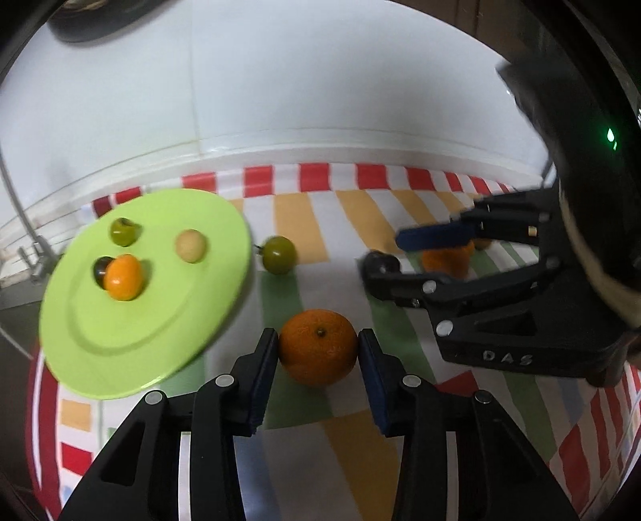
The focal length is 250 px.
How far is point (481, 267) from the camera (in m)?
0.211
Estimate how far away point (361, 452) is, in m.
0.106
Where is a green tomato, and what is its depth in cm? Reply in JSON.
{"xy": [279, 255], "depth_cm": 17.4}
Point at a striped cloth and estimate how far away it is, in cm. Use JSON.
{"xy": [361, 441], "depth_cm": 11.1}
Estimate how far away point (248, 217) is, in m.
0.232
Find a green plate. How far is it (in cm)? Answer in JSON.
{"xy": [120, 361], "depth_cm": 11.5}
